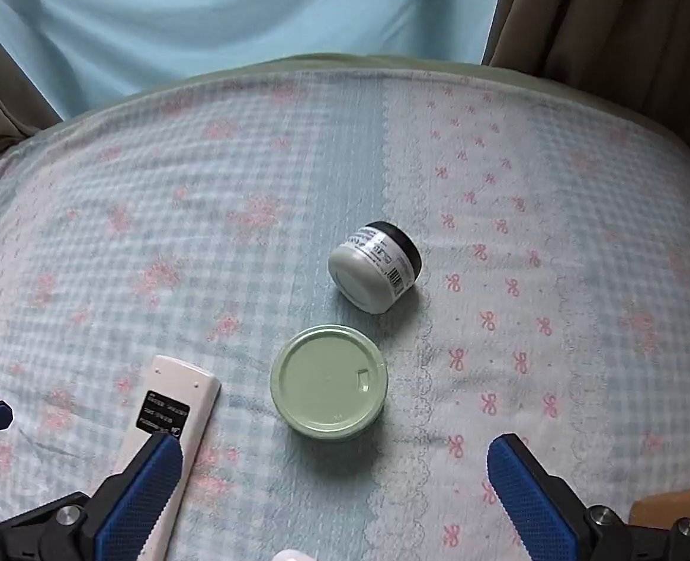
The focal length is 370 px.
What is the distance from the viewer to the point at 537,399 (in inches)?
8.72

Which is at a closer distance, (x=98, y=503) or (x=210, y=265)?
(x=98, y=503)

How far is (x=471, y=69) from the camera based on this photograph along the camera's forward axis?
1.476 ft

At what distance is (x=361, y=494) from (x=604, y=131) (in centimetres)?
51.7

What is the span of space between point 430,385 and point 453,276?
0.289 ft

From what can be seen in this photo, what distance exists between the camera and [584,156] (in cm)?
34.8

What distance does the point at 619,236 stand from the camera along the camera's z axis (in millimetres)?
288

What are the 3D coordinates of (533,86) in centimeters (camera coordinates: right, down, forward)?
(27.0, -29.1, 42.1)

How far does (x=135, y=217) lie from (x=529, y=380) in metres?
0.397

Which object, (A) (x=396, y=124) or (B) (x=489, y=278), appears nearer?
(B) (x=489, y=278)

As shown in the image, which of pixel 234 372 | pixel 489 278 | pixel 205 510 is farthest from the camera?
pixel 489 278

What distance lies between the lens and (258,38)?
0.642 m

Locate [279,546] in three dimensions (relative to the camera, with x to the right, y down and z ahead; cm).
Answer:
(-4.2, 17.0, 18.6)

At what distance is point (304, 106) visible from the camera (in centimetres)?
40.5

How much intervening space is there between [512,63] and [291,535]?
0.698 meters

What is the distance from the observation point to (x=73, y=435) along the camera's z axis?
22.4 cm

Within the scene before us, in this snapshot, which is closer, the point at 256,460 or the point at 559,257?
the point at 256,460

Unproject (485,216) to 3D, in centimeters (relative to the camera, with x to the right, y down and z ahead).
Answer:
(12.4, -6.0, 30.4)

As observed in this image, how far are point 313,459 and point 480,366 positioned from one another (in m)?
0.131

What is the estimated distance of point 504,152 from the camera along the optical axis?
34.9cm

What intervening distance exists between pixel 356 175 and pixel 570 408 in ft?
0.889

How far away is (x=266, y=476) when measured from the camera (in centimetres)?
21.1

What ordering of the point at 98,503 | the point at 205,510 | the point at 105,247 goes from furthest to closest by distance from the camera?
the point at 105,247 → the point at 205,510 → the point at 98,503
